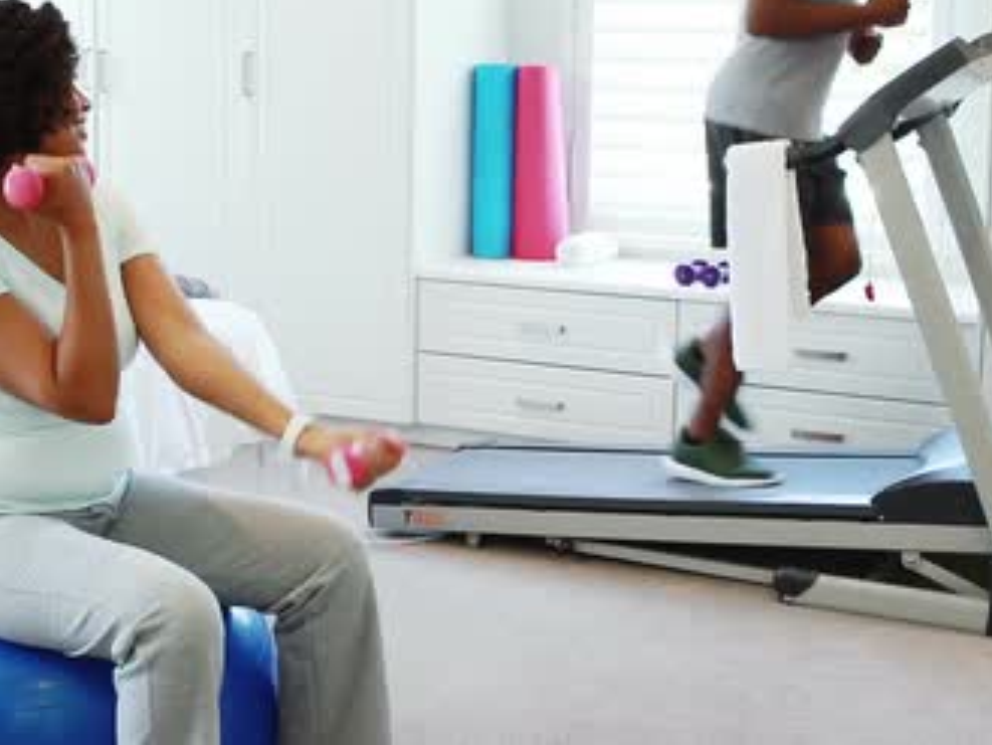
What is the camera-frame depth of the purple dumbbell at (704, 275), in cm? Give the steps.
Edge pixels: (672, 271), (729, 276)
Physical size across the line of sight ≈ 14.1 cm
Size in pixels = sqrt((729 - 672)^2 + (276 - 271)^2) = 57 px
Focal length ≈ 1730 px
Distance = focal length * physical size / size in pixels = 1730 * 14.1 / 57 = 427.9 cm
